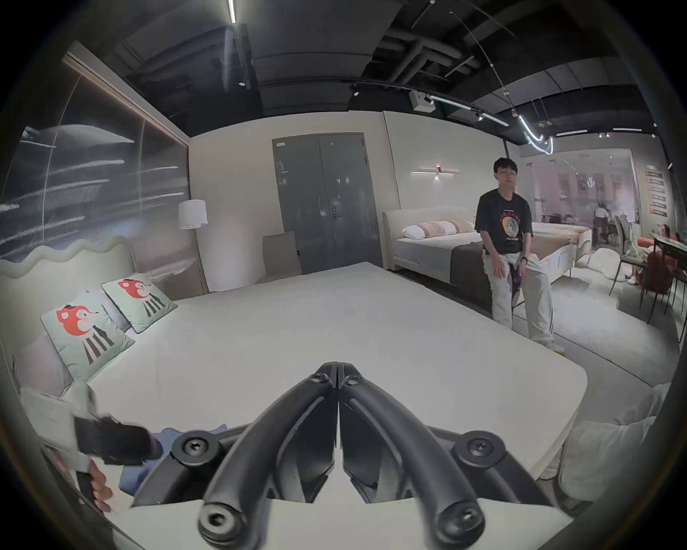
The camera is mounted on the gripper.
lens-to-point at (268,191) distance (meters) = 2.66
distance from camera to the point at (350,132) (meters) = 2.72
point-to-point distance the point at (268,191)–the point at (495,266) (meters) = 2.85
